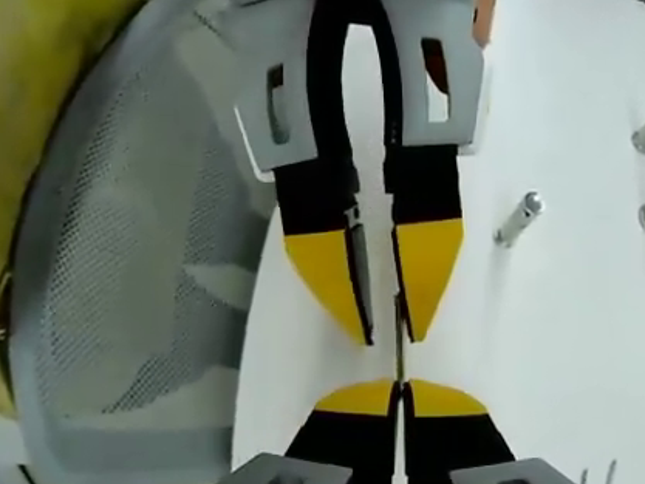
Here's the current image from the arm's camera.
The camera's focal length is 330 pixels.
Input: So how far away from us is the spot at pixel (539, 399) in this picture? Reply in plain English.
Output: From the viewpoint of this photo, the spot at pixel (539, 399) is 16.5 cm away.
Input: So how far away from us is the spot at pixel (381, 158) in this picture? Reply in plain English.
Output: From the viewpoint of this photo, the spot at pixel (381, 158) is 24.7 cm away.
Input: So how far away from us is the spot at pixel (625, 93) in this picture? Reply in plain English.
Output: From the viewpoint of this photo, the spot at pixel (625, 93) is 20.5 cm away.
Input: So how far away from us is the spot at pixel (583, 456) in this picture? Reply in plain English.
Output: From the viewpoint of this photo, the spot at pixel (583, 456) is 13.9 cm away.
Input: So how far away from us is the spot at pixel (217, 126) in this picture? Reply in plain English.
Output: From the viewpoint of this photo, the spot at pixel (217, 126) is 26.3 cm away.
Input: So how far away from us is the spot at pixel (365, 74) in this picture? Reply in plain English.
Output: From the viewpoint of this photo, the spot at pixel (365, 74) is 28.0 cm away.
